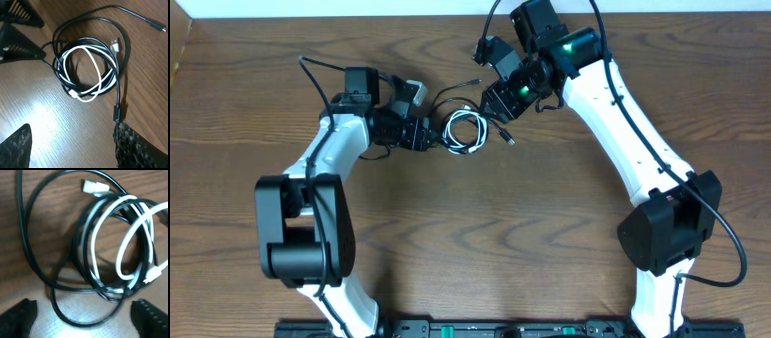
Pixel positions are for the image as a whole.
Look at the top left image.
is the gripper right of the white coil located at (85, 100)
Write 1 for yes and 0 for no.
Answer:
0
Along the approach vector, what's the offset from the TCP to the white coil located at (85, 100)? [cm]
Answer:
about 16.7 cm
